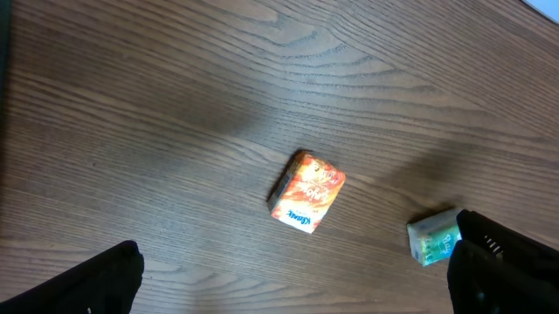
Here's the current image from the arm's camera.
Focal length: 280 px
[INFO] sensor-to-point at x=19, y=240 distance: 28 cm
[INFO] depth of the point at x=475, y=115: 32 cm
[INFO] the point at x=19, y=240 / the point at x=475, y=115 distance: 50 cm
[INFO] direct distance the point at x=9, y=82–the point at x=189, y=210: 19 cm
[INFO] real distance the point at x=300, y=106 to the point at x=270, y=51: 6 cm
